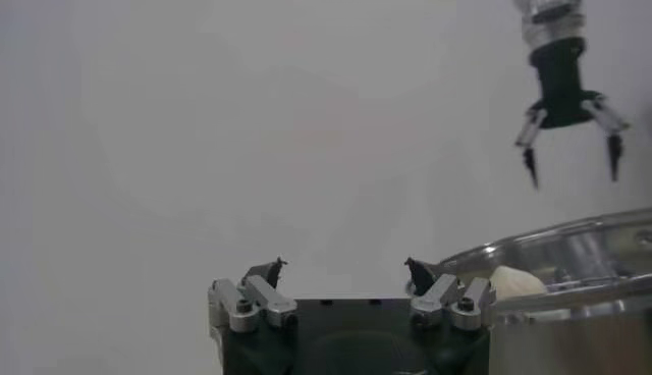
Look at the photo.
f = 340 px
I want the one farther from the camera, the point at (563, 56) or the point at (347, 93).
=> the point at (347, 93)
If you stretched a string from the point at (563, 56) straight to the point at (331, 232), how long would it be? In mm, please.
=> 449 millimetres
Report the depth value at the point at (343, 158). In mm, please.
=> 668 millimetres
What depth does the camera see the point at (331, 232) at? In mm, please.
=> 643 millimetres
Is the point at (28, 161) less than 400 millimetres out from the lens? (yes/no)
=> no
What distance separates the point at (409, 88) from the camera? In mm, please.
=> 719 millimetres
